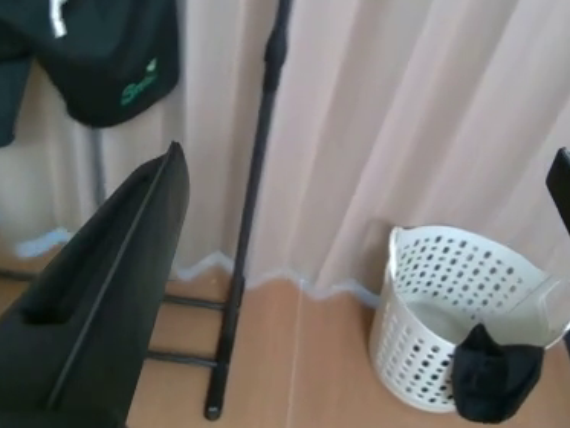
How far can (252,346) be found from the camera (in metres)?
1.297

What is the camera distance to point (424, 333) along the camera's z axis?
102.9cm

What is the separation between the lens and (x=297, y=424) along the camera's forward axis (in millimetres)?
1173

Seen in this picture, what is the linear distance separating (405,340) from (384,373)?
0.634 feet

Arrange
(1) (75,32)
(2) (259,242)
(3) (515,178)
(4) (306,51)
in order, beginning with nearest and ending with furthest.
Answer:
(1) (75,32)
(4) (306,51)
(3) (515,178)
(2) (259,242)

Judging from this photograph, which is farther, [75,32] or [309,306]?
[309,306]

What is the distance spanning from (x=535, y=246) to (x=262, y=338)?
2.512 feet

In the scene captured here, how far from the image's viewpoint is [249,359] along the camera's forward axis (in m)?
1.272

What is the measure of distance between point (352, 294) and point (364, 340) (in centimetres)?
15.1

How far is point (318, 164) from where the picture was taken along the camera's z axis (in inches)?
46.72

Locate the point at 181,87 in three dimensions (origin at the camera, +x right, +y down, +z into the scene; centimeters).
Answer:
(-21.3, -26.0, 102.8)

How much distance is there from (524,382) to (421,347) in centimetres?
22.1

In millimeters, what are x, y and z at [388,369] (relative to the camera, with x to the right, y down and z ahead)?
(259, 385, 1214)

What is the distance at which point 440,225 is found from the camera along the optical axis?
49.08 inches

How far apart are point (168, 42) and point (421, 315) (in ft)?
3.292

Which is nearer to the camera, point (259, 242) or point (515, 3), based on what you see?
point (515, 3)

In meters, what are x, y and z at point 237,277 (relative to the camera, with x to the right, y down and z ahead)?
(-0.101, 0.138, 1.093)

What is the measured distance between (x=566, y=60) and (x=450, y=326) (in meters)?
0.825

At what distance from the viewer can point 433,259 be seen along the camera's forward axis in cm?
132.7

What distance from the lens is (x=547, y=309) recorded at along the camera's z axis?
115.6 centimetres

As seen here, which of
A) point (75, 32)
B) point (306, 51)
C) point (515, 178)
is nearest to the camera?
point (75, 32)

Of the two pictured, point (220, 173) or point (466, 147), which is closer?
point (466, 147)

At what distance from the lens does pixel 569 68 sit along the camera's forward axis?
87.6cm
